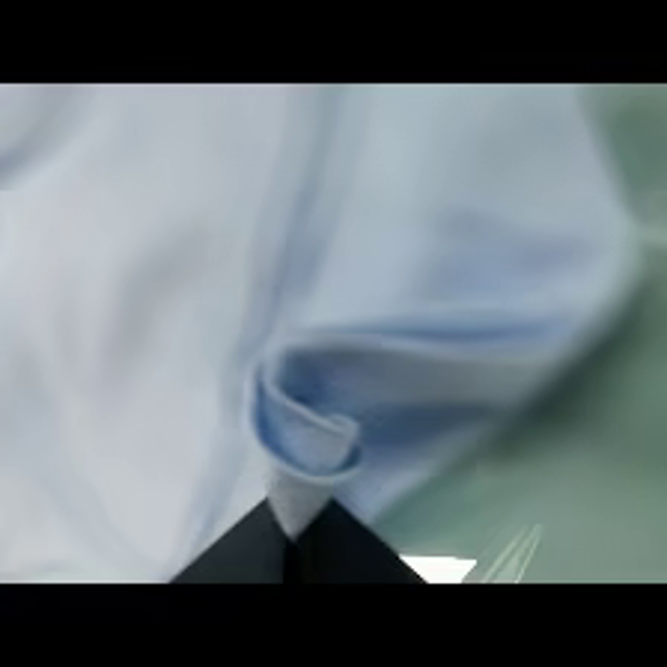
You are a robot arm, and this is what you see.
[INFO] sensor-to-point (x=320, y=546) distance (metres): 0.153
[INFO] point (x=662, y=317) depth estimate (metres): 0.134
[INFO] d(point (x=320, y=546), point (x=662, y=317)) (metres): 0.085
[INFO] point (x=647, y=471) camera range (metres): 0.148
